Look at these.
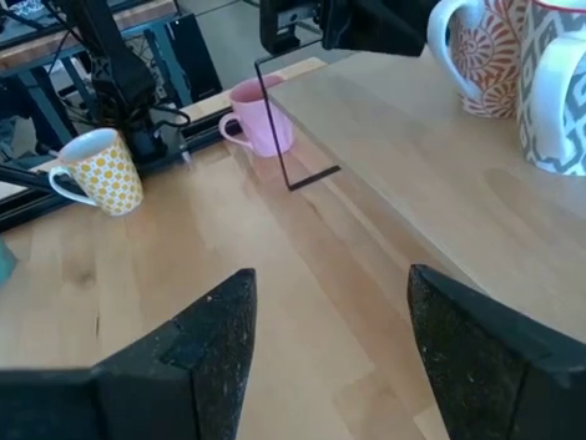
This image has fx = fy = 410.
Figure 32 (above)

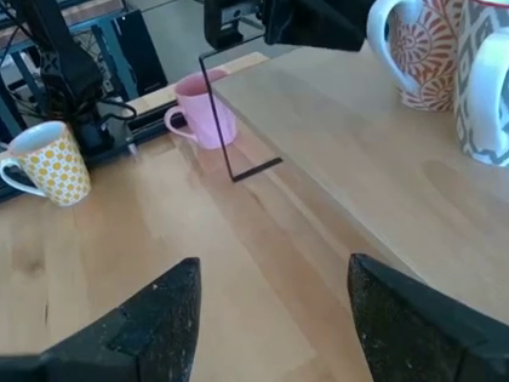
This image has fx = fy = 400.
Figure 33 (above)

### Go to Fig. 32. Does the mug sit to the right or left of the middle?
Left.

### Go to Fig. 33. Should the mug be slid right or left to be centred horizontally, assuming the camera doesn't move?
Right.

